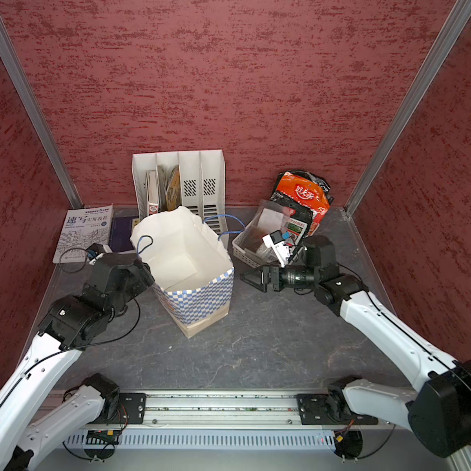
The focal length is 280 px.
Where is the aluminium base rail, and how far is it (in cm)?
(161, 409), 76.6 cm
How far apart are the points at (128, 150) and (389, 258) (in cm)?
103.2
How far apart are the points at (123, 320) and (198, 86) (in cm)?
76.9
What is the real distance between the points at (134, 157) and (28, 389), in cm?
79.8
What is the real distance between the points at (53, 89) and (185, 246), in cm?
65.0
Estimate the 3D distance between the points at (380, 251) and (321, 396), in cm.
59.0
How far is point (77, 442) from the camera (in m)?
0.71
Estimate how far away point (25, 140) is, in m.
0.91
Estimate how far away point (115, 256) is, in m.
0.53
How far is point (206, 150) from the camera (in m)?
1.05
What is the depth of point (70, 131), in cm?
99.4
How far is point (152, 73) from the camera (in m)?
0.84
